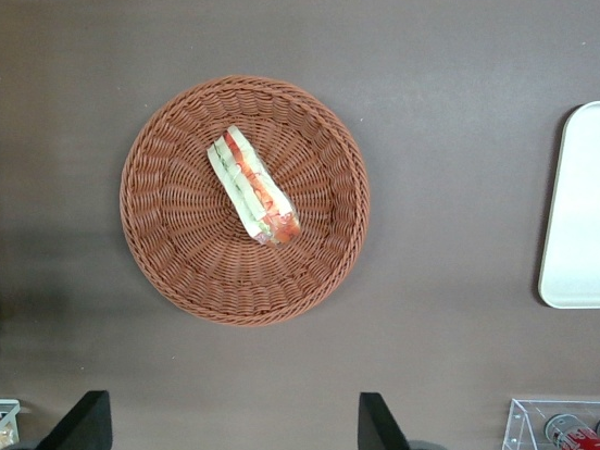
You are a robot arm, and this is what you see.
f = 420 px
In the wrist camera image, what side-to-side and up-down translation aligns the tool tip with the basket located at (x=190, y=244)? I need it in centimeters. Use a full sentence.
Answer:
Aligning the claw with the basket located at (x=190, y=244) in the gripper's frame takes 8.8cm to the left and 1.3cm up.
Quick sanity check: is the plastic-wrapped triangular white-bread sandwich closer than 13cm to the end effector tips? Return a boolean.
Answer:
False
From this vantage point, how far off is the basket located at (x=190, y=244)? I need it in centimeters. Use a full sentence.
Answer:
Looking through the camera, the basket located at (x=190, y=244) is about 54.9cm away.
